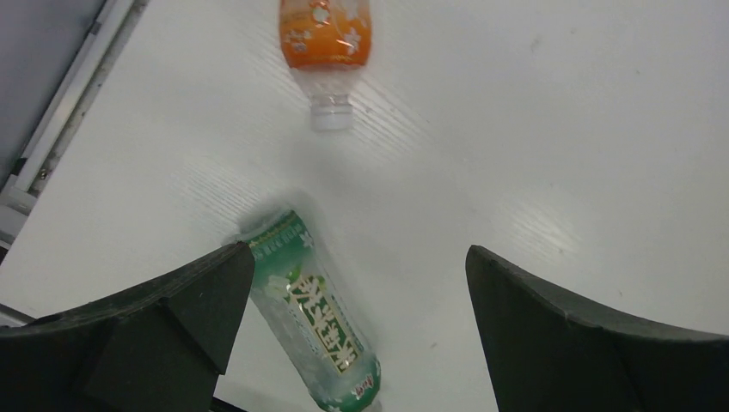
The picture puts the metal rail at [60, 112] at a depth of 0.30 m.
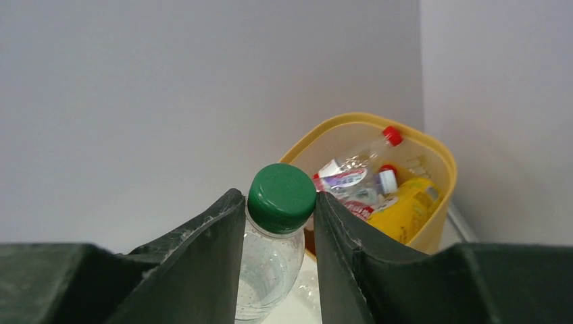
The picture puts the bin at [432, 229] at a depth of 0.38 m.
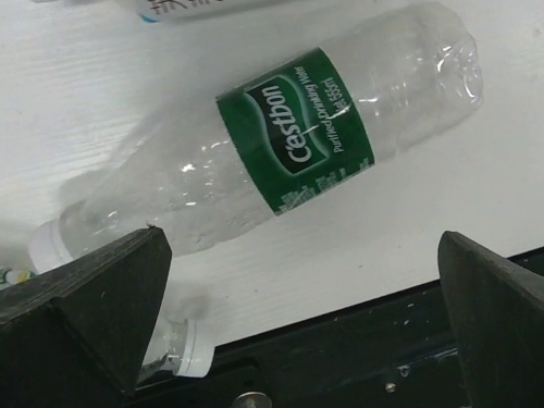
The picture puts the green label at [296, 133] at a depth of 0.20 m.
